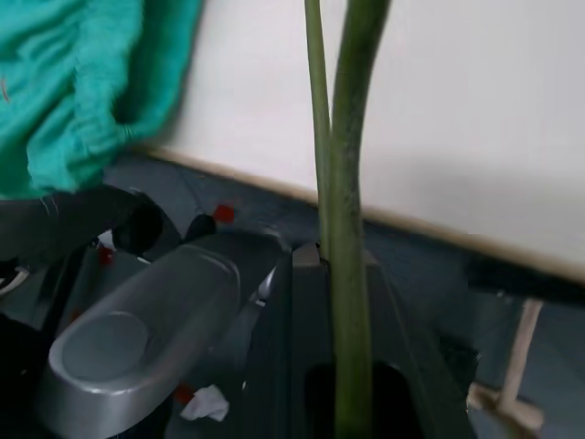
- How far is the point at (44, 401) from where the picture was taken? Use centimeters. Return JSON.
- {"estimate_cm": 22.9}
- How far is the point at (495, 219) from where the picture was taken? Use centimeters. Return JSON.
- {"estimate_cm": 11.7}
- How far is the point at (475, 213) from where the picture was taken? Use centimeters. Return JSON.
- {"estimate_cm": 11.8}
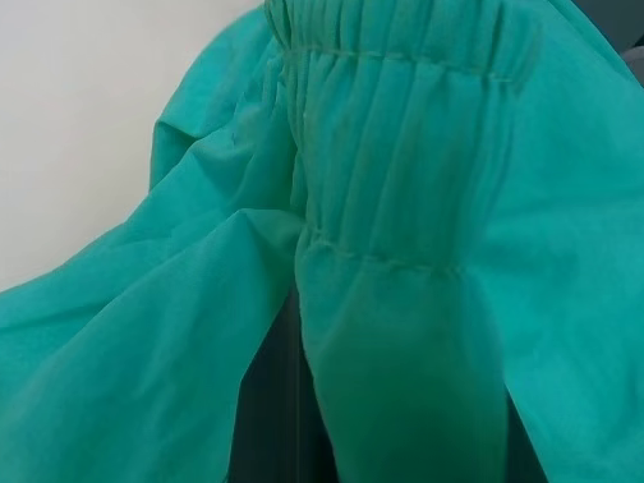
- How far is the point at (199, 136) from where the picture was taken? Use centimeters. Return JSON.
- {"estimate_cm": 14.8}
- How far is the point at (598, 383) from where the picture was taken? Use centimeters. Return JSON.
- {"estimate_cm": 9.6}
- How far is the point at (544, 294) from where the picture was taken? Use centimeters. Return JSON.
- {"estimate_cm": 9.8}
